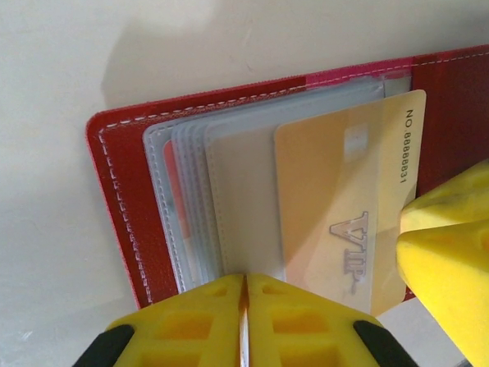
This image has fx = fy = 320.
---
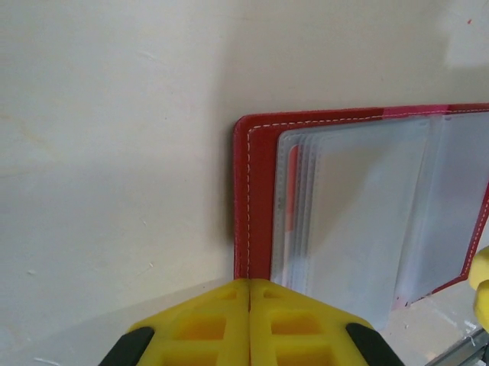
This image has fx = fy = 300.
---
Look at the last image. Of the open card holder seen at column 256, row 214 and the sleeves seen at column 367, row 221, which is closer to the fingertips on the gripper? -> the open card holder
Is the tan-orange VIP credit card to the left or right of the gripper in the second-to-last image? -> right
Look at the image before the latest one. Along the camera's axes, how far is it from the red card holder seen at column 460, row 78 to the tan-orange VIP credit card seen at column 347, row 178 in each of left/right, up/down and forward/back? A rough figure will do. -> left: 4 centimeters, then down: 3 centimeters, then back: 1 centimeter
